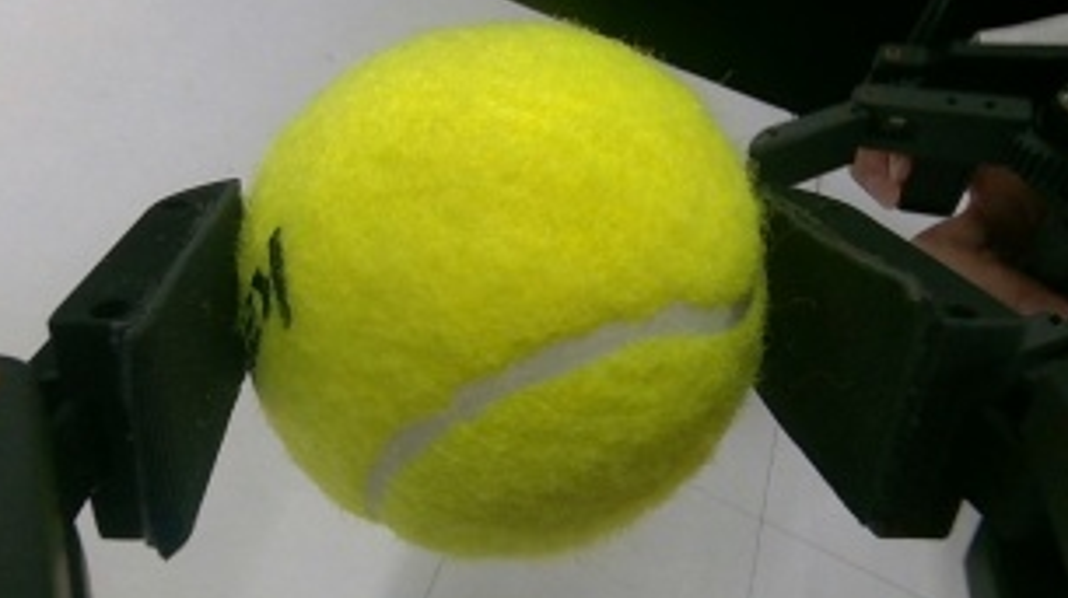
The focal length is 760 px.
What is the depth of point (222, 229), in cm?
9.8
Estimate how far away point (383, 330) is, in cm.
8.0
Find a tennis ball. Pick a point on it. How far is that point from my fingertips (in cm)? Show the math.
Where the fingertips would meet: at (477, 268), depth ≈ 10.8 cm
Tennis ball: at (502, 246), depth ≈ 7.6 cm
Forward = object depth - fingertip depth = 7.6 - 10.8 = -3.2 cm
Right of the fingertips ≈ 0.1 cm
Down from the fingertips ≈ -0.1 cm
Straight-line distance = sqrt(forward^2 + right^2 + down^2) = sqrt((-3.2)^2 + 0.1^2 + (-0.1)^2) = 3.2 cm
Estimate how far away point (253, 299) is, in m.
0.097
